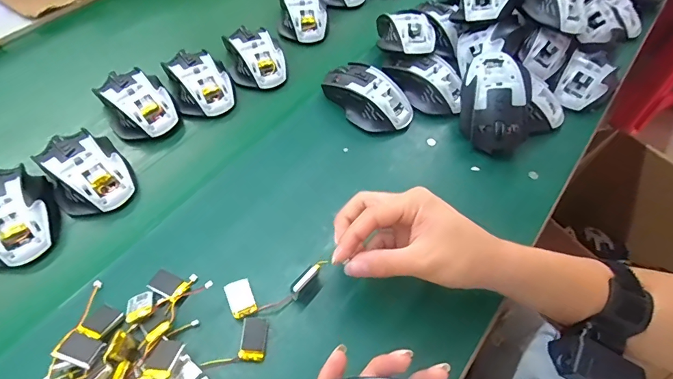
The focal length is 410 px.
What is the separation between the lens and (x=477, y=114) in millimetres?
456

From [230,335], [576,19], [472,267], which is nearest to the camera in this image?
[472,267]

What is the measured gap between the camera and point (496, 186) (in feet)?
1.516

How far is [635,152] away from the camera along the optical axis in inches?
39.06

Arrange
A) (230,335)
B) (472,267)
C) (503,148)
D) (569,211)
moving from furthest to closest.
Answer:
(569,211) > (503,148) > (230,335) > (472,267)

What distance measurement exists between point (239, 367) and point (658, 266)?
1240 millimetres

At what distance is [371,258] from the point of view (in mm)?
316

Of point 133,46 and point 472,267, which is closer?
point 472,267

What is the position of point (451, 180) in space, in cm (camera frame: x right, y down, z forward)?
(13.0, -1.0, 46.5)

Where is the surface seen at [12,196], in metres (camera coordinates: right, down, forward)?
(-0.302, 0.007, 0.383)

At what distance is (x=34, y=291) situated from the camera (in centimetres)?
37.0

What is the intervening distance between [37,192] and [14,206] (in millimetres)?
24

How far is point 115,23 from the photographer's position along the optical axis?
717 mm

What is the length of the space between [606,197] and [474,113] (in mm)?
857

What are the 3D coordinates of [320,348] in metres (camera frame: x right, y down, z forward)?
(-0.014, 0.136, 0.351)

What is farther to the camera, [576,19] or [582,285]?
[576,19]

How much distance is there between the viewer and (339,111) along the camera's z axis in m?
0.500

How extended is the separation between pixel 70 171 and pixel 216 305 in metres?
0.201

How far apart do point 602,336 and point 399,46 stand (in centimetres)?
37.0

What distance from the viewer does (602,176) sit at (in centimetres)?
106.1

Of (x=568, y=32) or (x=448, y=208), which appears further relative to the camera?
(x=568, y=32)

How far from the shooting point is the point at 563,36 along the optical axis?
1.692ft

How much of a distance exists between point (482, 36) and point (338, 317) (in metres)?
0.381
